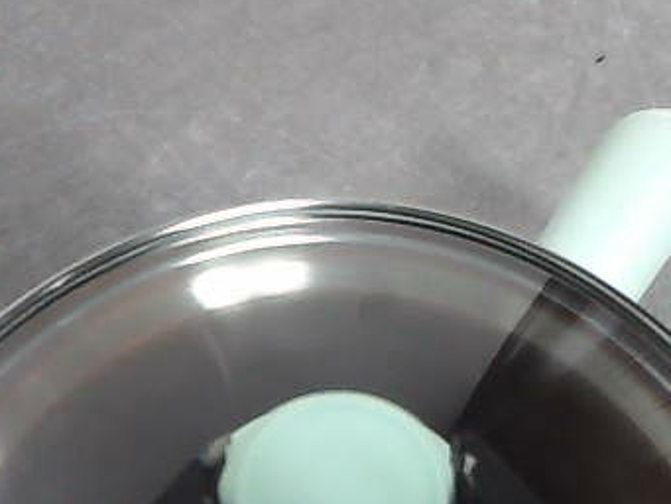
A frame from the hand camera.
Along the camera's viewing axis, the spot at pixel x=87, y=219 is 36.2 centimetres out.
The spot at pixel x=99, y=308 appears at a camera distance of 17.2 centimetres.
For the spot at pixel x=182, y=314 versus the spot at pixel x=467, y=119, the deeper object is the spot at pixel x=467, y=119.
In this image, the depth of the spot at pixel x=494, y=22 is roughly 43.6 centimetres.
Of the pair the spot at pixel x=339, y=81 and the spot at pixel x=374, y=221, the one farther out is the spot at pixel x=339, y=81.
